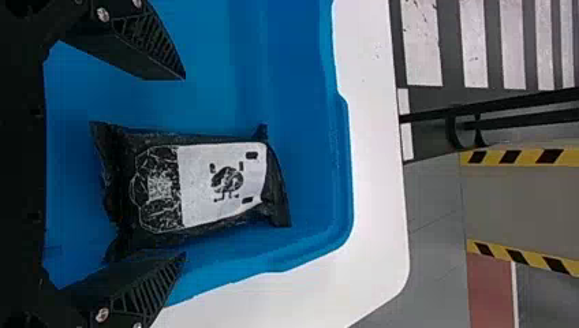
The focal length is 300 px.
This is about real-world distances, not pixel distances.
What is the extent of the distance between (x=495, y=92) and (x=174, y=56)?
288.4 cm

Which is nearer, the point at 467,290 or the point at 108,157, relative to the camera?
the point at 108,157

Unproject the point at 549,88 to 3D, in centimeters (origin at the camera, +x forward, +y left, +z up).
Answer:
(328.0, -285.6, 83.4)

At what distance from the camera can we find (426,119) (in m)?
1.442

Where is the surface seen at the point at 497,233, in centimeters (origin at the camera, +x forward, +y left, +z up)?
(189.8, -131.8, -45.4)

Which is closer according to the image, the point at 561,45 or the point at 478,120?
the point at 478,120

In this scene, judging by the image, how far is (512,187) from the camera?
1.805 metres

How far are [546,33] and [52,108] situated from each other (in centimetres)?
443.1

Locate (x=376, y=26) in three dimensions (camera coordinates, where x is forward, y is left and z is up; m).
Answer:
(0.379, -0.106, 0.175)

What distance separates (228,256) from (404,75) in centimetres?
171.4

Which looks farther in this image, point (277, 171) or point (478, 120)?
point (478, 120)

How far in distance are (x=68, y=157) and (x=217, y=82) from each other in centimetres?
12.1

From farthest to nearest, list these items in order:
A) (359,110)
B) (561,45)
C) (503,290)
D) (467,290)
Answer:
(561,45) > (503,290) > (467,290) > (359,110)

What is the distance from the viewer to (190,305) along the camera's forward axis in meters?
0.238

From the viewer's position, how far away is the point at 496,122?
2.032 meters

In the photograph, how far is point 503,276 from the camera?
232.5 centimetres

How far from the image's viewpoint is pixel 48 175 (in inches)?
7.13

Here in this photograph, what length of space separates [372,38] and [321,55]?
173 mm

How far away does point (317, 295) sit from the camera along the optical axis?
0.318 m

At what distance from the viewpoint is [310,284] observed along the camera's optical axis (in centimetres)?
31.3

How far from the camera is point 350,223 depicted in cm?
24.1

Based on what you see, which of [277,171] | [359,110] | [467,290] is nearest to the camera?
[277,171]

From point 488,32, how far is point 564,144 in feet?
3.694
